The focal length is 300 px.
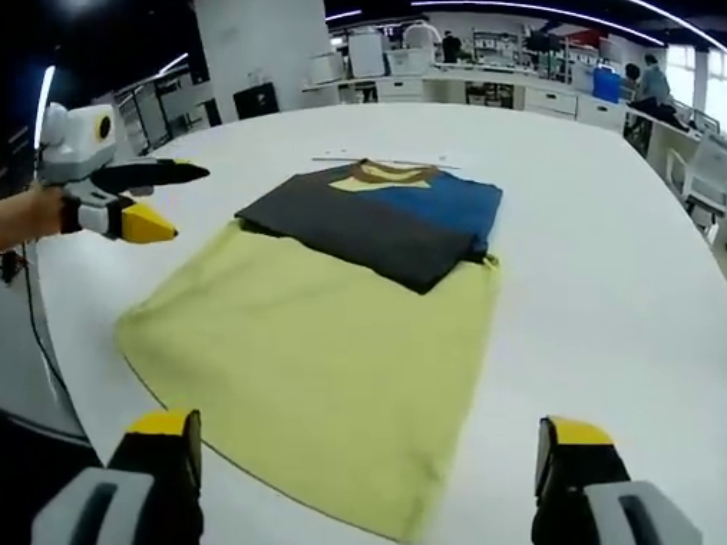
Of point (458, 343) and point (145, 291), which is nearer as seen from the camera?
point (458, 343)

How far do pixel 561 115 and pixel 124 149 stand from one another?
242.94 inches

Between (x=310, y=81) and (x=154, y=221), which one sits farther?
(x=310, y=81)

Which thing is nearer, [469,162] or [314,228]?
[314,228]

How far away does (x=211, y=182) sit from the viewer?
1.906ft

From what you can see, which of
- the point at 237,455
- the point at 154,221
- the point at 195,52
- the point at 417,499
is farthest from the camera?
the point at 195,52

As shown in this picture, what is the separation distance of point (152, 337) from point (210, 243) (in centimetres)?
15.6

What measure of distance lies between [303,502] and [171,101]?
6.179m

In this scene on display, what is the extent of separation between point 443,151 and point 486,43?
587.0cm

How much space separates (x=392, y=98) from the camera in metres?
2.038

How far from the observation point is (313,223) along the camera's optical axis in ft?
1.154

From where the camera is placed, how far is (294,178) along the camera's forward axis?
48.4 cm

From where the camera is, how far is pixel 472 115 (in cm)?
74.1

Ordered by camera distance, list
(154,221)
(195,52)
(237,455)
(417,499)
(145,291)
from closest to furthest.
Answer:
(417,499) < (237,455) < (154,221) < (145,291) < (195,52)

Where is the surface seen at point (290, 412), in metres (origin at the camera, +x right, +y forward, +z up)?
(-0.048, 0.181, -0.093)

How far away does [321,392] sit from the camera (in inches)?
7.53

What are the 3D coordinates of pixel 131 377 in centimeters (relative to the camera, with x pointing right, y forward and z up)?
(-21.9, 21.0, -9.9)

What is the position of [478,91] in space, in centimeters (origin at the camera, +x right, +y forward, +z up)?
(163.4, 352.6, 259.3)

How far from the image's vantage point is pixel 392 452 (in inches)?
6.05

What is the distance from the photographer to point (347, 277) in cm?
27.7

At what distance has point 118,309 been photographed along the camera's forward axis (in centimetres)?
29.1

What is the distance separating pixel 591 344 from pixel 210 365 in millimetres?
305

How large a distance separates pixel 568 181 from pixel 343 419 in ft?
1.535
